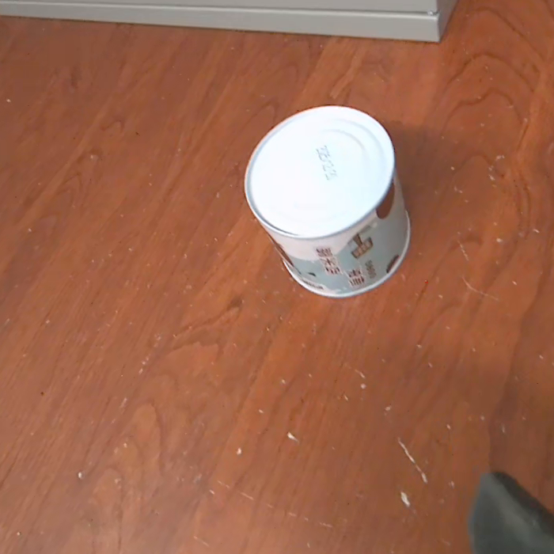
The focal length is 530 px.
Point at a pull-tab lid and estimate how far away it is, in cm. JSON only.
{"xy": [322, 164], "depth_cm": 27.0}
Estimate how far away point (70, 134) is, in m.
0.48
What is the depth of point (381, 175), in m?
0.25
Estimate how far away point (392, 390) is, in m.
0.26
